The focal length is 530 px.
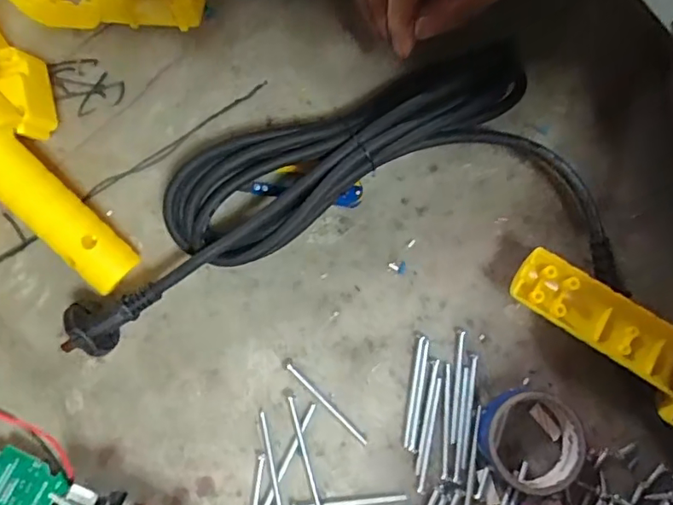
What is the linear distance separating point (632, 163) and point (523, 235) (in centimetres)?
8.7

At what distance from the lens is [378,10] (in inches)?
10.93

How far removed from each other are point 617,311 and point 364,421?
15.3cm

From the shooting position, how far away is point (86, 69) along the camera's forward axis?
1.163 feet

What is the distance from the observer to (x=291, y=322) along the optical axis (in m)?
0.317

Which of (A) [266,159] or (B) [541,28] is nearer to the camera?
(A) [266,159]

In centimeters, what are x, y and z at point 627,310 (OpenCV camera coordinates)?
(15.9, 3.2, 29.3)

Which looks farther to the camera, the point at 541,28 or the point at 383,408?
the point at 541,28

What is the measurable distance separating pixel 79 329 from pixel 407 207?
0.650ft

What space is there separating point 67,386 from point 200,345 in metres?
0.080

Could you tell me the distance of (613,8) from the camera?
0.379 m

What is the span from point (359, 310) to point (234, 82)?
169 millimetres

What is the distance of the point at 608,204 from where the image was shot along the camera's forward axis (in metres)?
0.328

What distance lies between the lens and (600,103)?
0.343 meters

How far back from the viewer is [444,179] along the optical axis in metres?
0.333

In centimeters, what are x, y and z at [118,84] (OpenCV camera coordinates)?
(-14.3, -11.1, 35.1)

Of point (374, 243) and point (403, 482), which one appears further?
point (374, 243)

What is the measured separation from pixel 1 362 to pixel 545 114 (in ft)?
1.197

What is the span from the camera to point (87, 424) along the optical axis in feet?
1.002

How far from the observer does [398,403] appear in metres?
0.303

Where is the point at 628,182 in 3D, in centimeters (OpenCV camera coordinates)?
(18.2, -4.4, 33.3)
